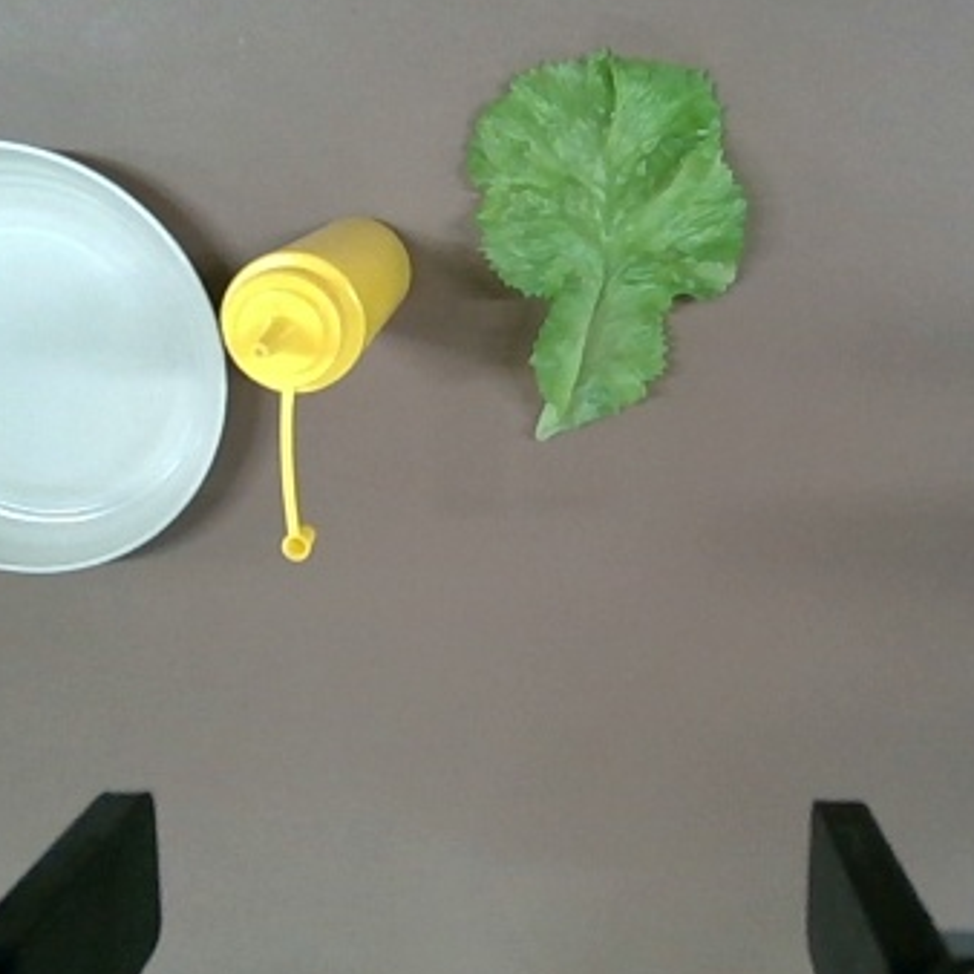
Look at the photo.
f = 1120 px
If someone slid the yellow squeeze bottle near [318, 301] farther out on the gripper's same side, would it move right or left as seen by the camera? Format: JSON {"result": "left"}
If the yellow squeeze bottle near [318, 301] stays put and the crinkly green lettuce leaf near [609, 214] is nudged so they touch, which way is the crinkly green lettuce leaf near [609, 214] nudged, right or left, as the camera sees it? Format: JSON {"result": "left"}
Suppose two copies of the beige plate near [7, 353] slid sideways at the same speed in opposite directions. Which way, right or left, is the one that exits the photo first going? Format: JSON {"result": "left"}
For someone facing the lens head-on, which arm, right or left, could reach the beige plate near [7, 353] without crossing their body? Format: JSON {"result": "right"}
